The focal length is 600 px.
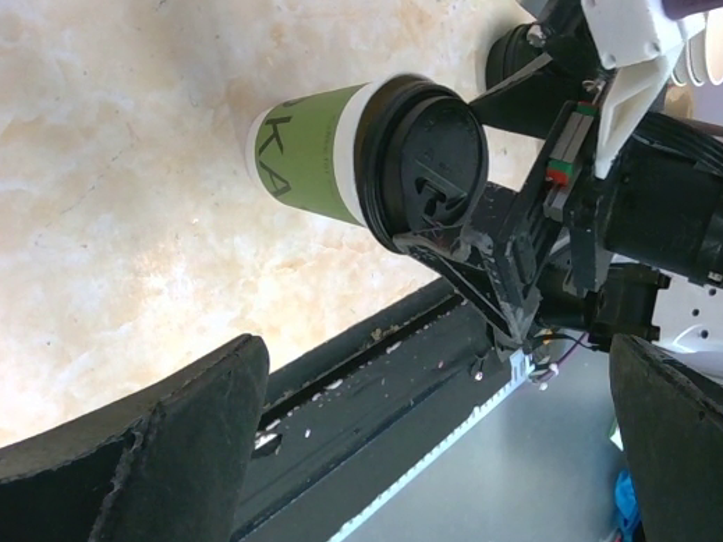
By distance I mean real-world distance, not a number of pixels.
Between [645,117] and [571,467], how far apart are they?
652 mm

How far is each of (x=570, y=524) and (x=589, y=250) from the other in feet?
2.268

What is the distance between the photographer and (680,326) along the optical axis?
487 mm

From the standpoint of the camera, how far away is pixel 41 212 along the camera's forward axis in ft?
1.007

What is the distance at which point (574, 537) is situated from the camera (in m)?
0.791

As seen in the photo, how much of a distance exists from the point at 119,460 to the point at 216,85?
1.009ft

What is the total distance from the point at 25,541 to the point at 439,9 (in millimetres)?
480

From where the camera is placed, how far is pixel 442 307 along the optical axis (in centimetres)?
53.5

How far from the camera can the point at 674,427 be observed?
0.100 m

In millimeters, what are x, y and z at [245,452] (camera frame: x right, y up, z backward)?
(-25, -40, -136)

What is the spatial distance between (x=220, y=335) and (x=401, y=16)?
0.870ft

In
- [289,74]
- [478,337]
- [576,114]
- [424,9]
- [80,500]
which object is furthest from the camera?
[478,337]

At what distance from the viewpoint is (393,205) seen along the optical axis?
0.293 m

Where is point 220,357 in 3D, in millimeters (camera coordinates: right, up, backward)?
(-28, -18, -128)

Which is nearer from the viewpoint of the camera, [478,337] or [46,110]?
[46,110]

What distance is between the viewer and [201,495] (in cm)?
11.0

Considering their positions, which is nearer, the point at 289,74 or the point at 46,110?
the point at 46,110

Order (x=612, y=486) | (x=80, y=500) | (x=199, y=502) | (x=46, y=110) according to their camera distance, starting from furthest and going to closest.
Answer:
(x=612, y=486)
(x=46, y=110)
(x=199, y=502)
(x=80, y=500)

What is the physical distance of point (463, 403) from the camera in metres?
0.564

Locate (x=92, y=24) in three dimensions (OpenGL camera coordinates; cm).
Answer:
(-13.0, 12.0, -30.9)

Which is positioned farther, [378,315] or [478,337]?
[478,337]

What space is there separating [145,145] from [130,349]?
0.111 meters

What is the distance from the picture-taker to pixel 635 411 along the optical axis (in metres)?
0.121
